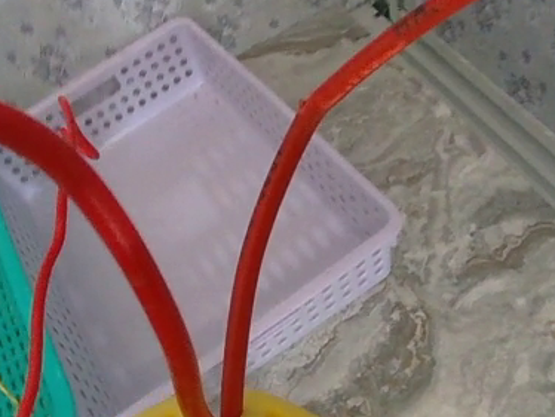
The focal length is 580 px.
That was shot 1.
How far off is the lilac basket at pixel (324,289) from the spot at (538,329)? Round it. Roughly 16 cm.
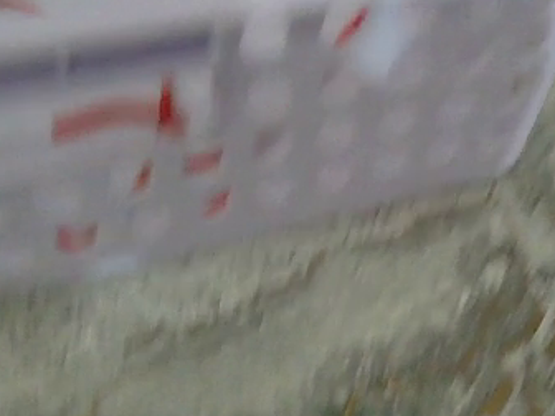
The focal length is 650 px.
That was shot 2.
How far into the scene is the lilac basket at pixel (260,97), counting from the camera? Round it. It's about 12 cm away.
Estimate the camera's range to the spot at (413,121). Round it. Approximately 14 cm.
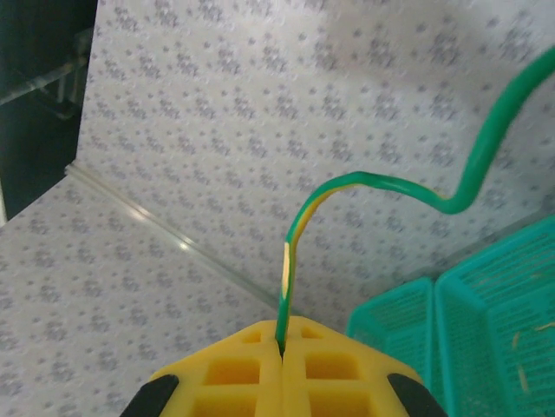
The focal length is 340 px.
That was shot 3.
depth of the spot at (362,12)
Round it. It's about 48 cm away.
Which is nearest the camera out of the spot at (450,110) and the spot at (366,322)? The closer one is the spot at (450,110).
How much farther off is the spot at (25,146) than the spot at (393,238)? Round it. Something like 254 cm.
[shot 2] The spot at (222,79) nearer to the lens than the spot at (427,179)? yes
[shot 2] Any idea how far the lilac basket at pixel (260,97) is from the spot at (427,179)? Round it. They're about 6 cm apart.
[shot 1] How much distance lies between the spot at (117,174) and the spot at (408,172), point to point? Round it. My estimate is 28 cm.
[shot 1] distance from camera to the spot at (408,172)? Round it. The camera is 52 cm from the spot at (408,172).
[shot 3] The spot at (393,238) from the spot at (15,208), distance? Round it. It's about 362 cm.
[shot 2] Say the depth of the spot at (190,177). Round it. The depth is 14 cm.
